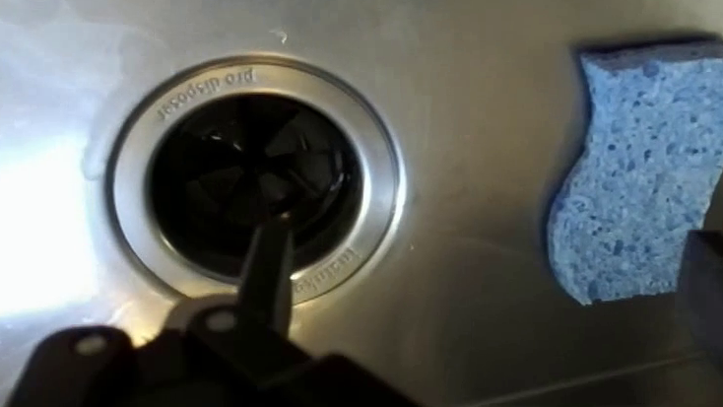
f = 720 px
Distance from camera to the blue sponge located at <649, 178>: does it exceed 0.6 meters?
No.

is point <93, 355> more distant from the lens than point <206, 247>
No.

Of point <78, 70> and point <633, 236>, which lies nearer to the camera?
Point <78, 70>.

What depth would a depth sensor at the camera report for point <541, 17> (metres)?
0.275 meters.

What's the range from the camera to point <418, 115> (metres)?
0.288 meters.

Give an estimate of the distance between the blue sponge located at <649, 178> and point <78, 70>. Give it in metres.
0.227 meters.

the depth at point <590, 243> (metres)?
0.308 meters.

